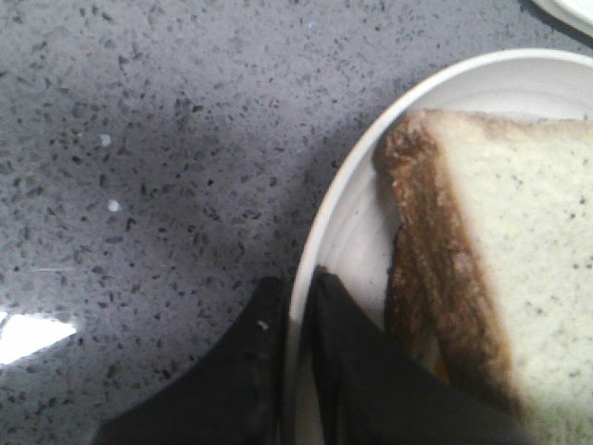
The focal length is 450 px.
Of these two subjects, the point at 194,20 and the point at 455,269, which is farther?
the point at 194,20

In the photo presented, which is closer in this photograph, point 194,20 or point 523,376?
point 523,376

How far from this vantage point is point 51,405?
0.110 metres

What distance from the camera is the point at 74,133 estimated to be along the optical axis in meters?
0.118

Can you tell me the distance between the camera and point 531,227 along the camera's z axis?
10.5 centimetres

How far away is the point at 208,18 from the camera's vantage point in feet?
0.435

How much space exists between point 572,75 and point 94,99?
0.148 m

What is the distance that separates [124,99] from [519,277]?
10.7cm

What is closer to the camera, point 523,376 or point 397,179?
point 523,376

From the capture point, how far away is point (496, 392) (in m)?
0.099

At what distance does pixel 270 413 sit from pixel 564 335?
0.075 m

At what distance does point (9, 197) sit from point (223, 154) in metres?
0.054

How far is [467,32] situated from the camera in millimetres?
164

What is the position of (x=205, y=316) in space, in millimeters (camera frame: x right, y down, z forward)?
(-25, 31, 124)

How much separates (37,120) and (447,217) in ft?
0.337

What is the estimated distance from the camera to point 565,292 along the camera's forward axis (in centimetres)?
10.6

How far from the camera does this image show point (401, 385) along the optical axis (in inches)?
2.79

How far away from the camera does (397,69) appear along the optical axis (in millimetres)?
152

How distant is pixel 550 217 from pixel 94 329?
115 millimetres

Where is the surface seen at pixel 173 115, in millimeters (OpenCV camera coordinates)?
(-34, -24, 126)

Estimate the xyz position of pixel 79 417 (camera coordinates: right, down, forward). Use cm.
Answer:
(-5.3, 5.3, 11.2)
